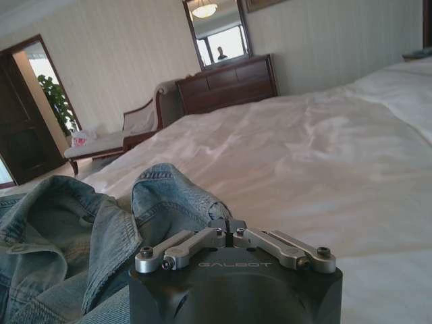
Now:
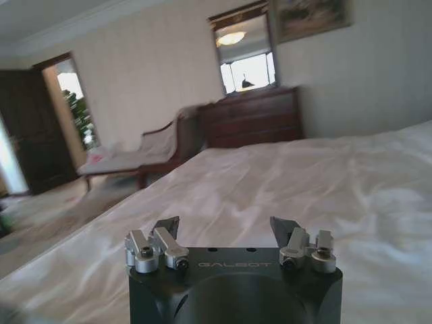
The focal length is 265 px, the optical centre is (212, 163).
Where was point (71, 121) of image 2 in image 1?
[50, 107]
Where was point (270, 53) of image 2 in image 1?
[243, 25]
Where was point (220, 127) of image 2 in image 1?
[199, 100]
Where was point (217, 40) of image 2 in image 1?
[190, 13]
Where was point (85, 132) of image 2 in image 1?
[65, 118]
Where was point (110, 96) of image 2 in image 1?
[87, 78]
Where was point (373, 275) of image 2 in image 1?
[304, 169]
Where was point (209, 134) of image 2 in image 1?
[189, 107]
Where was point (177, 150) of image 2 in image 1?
[159, 124]
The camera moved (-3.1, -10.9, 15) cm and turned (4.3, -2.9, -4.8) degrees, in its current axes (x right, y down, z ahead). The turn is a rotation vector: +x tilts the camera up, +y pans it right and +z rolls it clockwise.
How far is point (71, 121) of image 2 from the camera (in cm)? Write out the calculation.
In image 1: (50, 107)
Lens distortion: small
With the camera's turn undone = (50, 107) rotated by (-4.3, 2.9, 4.8) degrees = (74, 117)
Shift in y = 117 - 121 = -4 px, too small to triangulate
Depth by eye ≈ 502.2 cm
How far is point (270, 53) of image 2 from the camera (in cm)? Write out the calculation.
In image 1: (243, 25)
Lens distortion: small
With the camera's turn undone = (243, 25) rotated by (-4.3, 2.9, 4.8) degrees = (266, 52)
Shift in x = 266 - 270 = -4 px, too small to triangulate
Depth by eye ≈ 315.3 cm
